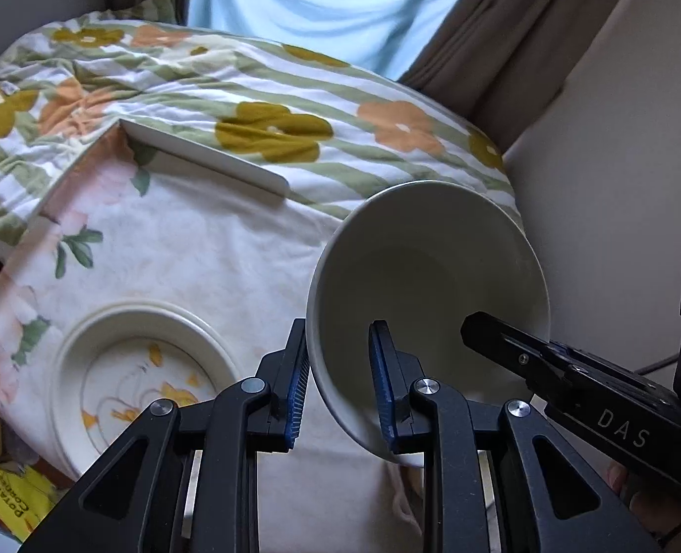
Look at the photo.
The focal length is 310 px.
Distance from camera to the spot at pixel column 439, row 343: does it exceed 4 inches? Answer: Yes
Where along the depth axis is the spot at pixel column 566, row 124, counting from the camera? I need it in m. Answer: 0.828 meters, roughly.
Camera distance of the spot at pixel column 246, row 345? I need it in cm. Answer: It's roughly 27.9 centimeters from the lens.
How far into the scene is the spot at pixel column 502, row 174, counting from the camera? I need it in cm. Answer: That's 98.0 centimeters.
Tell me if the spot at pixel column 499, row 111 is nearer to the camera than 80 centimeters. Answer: No
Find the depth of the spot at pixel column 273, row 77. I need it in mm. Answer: It's about 790 millimeters away.
